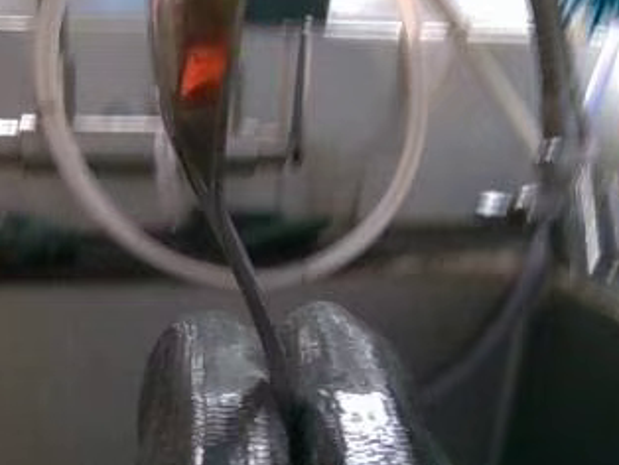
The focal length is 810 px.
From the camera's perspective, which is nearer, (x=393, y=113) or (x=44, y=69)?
(x=44, y=69)

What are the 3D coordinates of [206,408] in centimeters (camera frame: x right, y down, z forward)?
(-0.9, 1.6, 6.9)

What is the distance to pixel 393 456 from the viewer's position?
0.066 m

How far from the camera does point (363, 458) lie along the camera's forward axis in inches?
2.57

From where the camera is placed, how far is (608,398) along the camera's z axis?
0.428 m

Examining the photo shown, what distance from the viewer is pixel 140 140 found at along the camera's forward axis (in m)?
0.416

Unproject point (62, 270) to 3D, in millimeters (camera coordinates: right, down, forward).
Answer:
(-136, 21, 417)

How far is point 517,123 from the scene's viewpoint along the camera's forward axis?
17.78 inches

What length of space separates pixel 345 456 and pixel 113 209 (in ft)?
1.173

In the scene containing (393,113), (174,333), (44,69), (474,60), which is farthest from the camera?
(393,113)

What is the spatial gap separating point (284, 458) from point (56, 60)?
0.372m

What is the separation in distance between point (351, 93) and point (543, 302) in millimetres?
169

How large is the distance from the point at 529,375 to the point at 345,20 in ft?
0.799

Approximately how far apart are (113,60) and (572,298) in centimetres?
29.6

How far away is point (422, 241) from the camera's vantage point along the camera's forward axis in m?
0.507

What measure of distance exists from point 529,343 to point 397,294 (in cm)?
8.8

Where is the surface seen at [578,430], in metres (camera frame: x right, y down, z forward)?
(0.149, 0.111, 0.448)

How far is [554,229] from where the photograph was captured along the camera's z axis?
329 millimetres

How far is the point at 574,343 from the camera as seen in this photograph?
1.488 feet

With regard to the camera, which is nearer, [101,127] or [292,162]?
[101,127]

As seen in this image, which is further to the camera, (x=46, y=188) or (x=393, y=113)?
(x=393, y=113)

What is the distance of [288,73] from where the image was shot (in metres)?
0.471

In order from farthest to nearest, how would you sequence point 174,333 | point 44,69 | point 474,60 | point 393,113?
1. point 393,113
2. point 474,60
3. point 44,69
4. point 174,333
